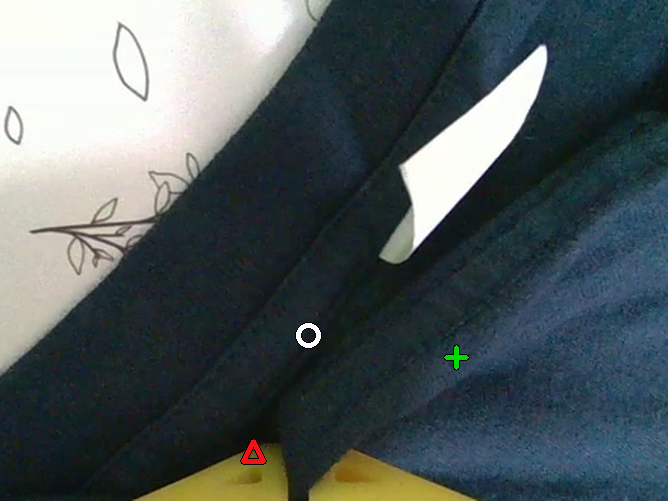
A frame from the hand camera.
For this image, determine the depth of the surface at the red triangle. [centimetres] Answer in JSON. {"answer_cm": 8.5}
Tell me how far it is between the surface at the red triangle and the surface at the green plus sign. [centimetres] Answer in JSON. {"answer_cm": 3.4}
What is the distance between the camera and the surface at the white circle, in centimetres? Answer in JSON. {"answer_cm": 9.1}
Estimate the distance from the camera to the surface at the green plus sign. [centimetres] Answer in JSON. {"answer_cm": 9.3}
